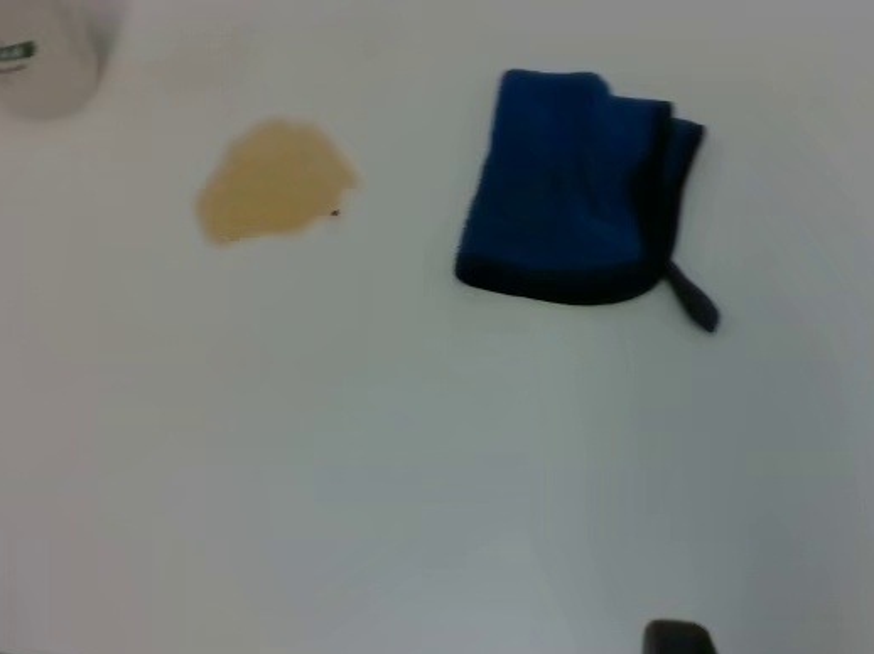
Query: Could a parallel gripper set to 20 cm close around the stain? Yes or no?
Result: Yes.
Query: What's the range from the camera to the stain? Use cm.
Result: 53.8 cm.
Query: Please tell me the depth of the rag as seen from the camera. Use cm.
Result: 51.4 cm.
